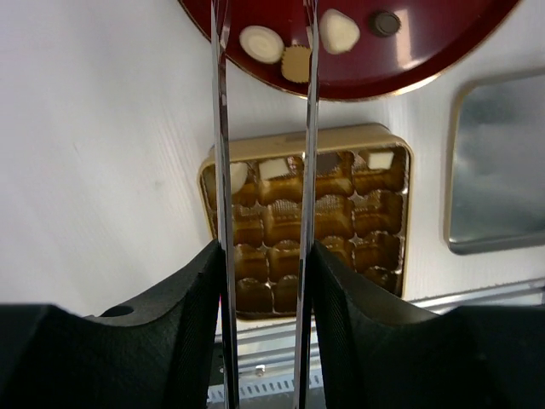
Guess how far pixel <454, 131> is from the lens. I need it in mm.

315

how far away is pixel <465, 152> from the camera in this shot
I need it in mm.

326

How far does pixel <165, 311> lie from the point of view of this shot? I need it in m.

0.072

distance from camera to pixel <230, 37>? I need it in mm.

278

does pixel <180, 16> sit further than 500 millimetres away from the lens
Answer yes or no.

no

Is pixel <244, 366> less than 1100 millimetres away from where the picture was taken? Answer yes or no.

yes

